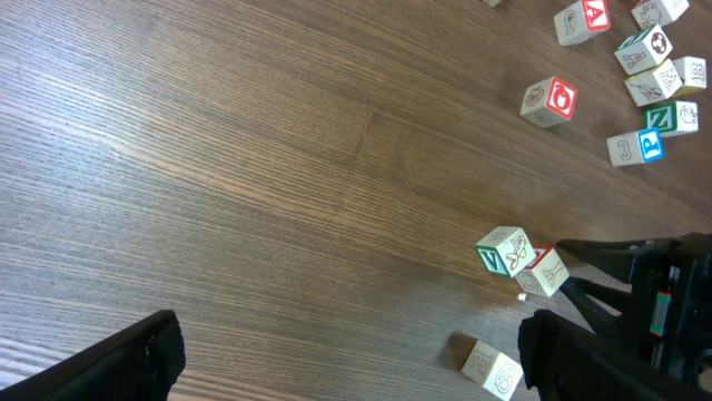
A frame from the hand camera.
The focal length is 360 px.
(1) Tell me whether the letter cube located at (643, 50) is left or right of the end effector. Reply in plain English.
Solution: Right, that's it.
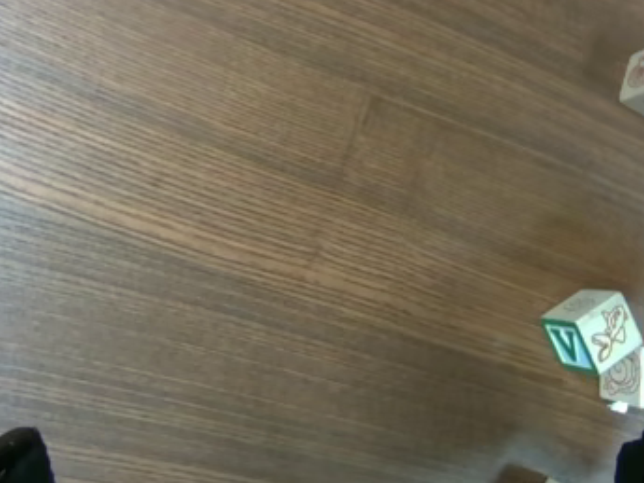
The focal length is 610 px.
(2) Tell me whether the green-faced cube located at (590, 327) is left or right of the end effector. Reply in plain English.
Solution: Right, that's it.
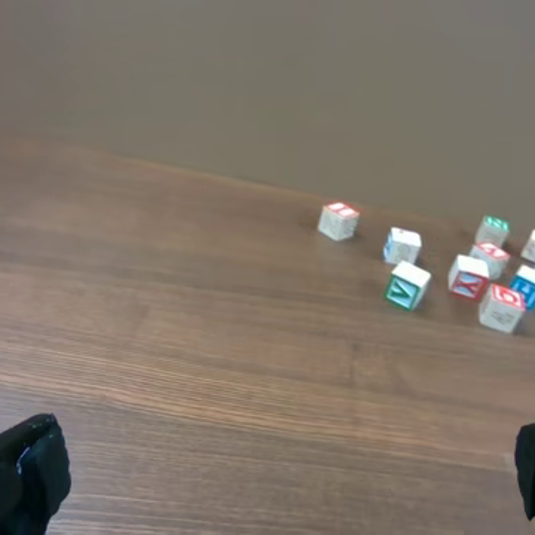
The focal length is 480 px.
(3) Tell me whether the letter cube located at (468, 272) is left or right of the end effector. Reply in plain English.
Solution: Right, that's it.
